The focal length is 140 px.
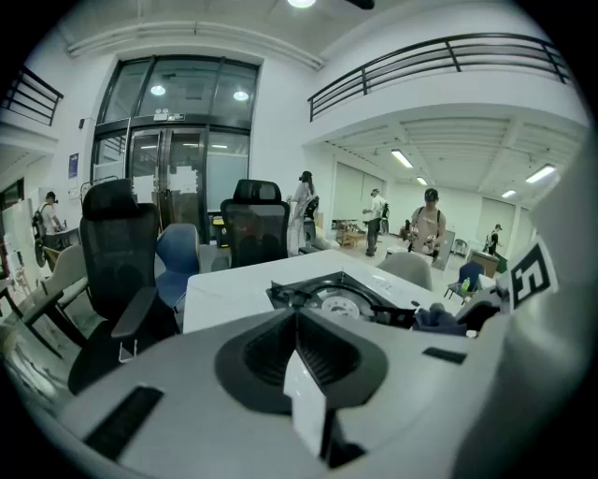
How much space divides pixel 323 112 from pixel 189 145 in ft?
9.515

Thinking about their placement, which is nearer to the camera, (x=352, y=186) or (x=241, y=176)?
(x=241, y=176)

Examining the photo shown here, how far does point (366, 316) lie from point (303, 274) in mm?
310

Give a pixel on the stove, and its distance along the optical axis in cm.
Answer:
(342, 301), 25.3 cm

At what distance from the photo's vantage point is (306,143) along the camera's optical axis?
2.941 meters

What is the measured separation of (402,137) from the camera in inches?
83.69

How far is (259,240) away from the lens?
101.2 centimetres

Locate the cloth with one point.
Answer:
(438, 317)

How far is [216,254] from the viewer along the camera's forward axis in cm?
238.2

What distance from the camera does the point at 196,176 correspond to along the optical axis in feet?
7.559

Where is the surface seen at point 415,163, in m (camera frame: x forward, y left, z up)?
(3.173, -3.557, 2.287)

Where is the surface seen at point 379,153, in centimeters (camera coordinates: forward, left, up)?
(332.9, -238.2, 245.4)

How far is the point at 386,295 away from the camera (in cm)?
26.4

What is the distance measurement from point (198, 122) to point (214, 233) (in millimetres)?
2336

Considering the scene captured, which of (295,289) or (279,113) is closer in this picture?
(295,289)

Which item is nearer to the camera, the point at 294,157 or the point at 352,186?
the point at 294,157

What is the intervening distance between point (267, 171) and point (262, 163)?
212 millimetres

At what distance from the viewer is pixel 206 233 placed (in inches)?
105.64

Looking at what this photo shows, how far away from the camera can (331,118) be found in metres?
2.241
